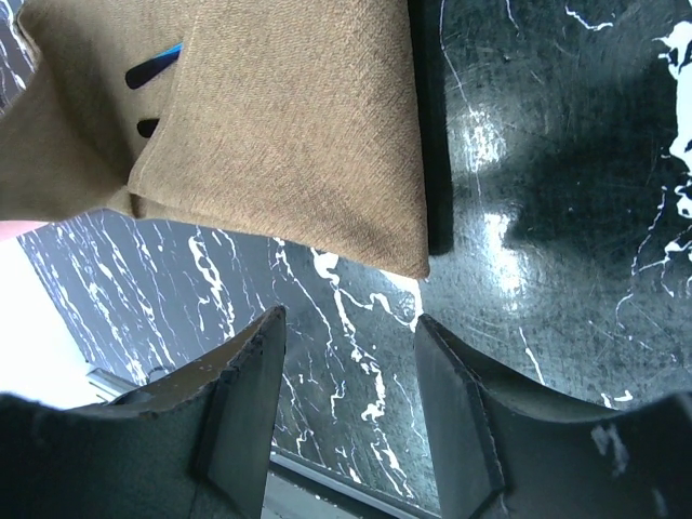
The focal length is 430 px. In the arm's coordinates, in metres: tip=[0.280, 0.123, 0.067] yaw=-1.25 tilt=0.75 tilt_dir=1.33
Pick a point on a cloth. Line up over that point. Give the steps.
Cloth: at (287, 135)
Spot straight below the gripper: (403, 275)
Offset right in the picture ≈ -0.066 m
Offset up in the picture ≈ 0.048 m
Picture right, in the arm's axes = (cos(yaw), sin(yaw)) = (cos(-1.25), sin(-1.25)) = (0.315, -0.949)
Picture up, in the arm's axes = (-sin(yaw), cos(yaw)) = (0.949, 0.315)
Move = offset right × picture right + offset up × picture up = -0.066 × (0.315, -0.949) + 0.048 × (0.949, 0.315) = (0.025, 0.078) m
Goal = tip + move = (0.280, 0.123) + (0.025, 0.078) = (0.305, 0.201) m
Distance to move = √(0.025² + 0.078²) = 0.082 m
Lined up already (within 0.02 m)? 0.082 ≥ 0.02, so no
